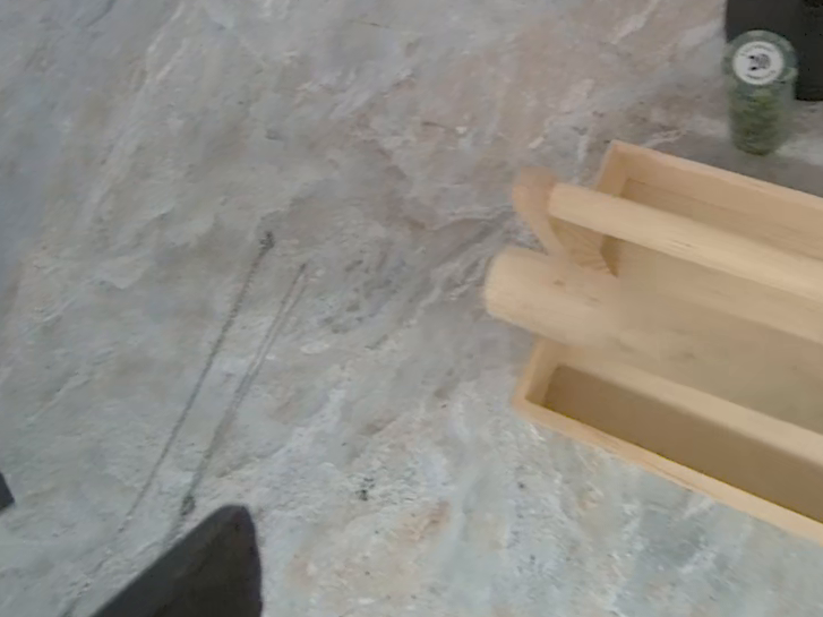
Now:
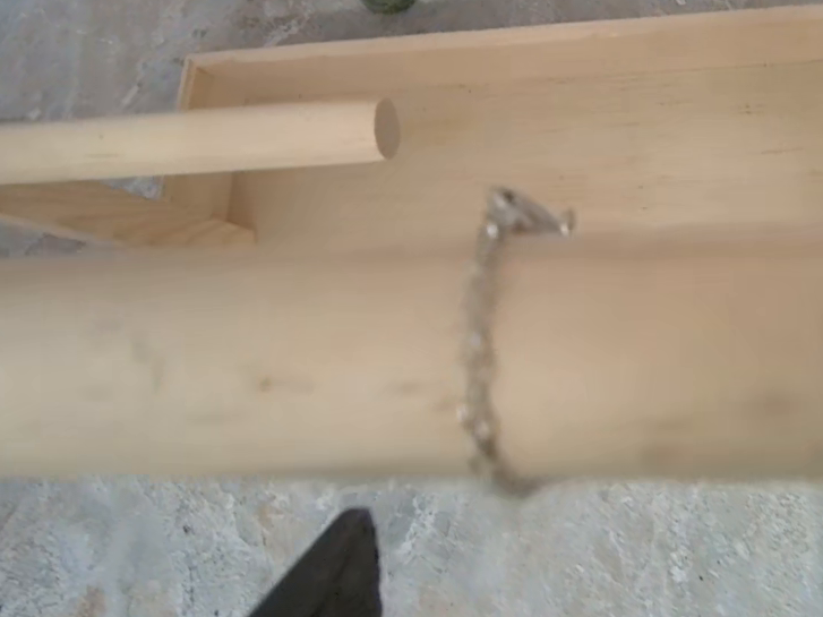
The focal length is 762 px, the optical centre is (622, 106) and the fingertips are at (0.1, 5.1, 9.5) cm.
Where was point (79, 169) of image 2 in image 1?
[657, 243]
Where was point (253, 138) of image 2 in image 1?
[790, 271]
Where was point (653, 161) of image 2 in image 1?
out of view
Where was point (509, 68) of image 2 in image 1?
out of view
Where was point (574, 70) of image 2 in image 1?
out of view
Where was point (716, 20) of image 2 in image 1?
out of view
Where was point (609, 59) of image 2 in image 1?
out of view
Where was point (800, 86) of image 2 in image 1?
out of view
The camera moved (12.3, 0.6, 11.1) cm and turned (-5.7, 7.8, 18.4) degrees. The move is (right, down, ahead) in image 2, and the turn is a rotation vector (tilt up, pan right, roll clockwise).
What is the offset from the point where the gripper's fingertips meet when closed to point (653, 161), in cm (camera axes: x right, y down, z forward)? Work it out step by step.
Same point in image 1: out of view, so can't triangulate
Depth: about 31.6 cm
Right of the camera: about 1.3 cm
Down from the camera: about 2.1 cm
Offset = (right, down, depth) - fingertips = (1.3, 2.1, 31.6) - (0.1, 5.1, 9.5) = (1.2, -3.0, 22.1) cm
Would the fingertips close on that exact spot? no
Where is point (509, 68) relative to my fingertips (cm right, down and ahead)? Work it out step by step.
Same point in image 1: out of view, so can't triangulate
Depth: about 32.7 cm
Right of the camera = (x - centre x) * depth / focal length = (509 - 622) * 32.7 / 762 = -4.8 cm
Down from the camera = (y - centre y) * depth / focal length = (68 - 106) * 32.7 / 762 = -1.6 cm
Offset = (right, down, depth) - fingertips = (-4.8, -1.6, 32.7) - (0.1, 5.1, 9.5) = (-4.9, -6.7, 23.2) cm
Would the fingertips close on that exact spot? no
